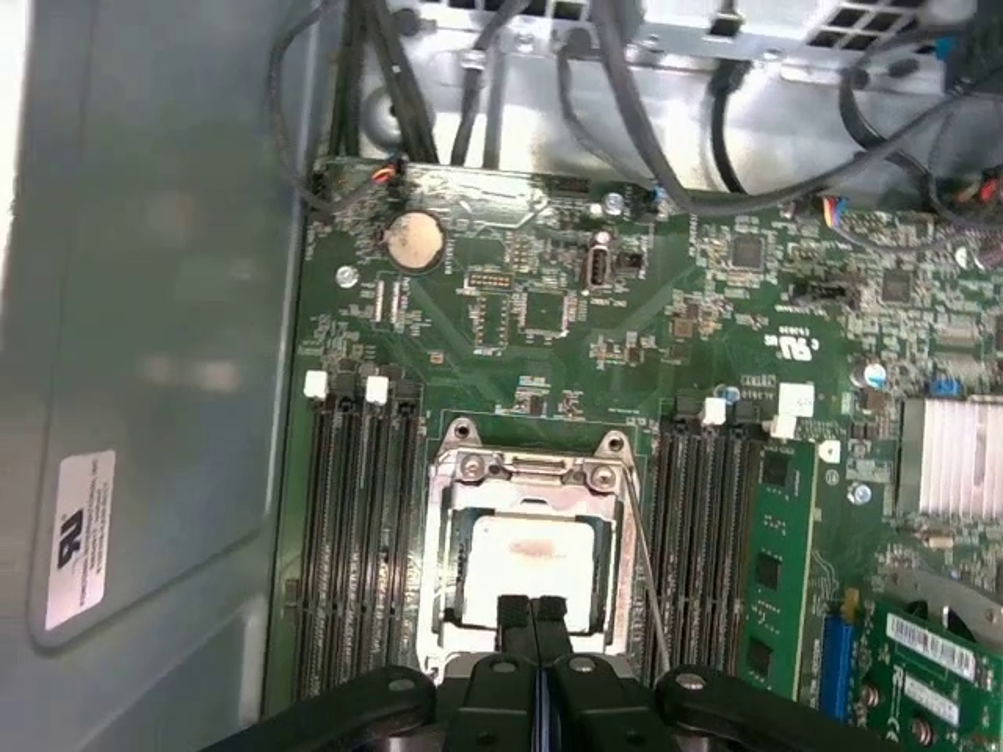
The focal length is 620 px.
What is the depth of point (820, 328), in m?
0.231
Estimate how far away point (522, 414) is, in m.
0.226
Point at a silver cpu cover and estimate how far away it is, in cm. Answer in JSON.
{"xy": [521, 524], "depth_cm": 21.7}
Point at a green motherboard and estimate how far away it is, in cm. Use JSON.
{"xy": [757, 351], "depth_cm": 23.0}
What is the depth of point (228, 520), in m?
0.183
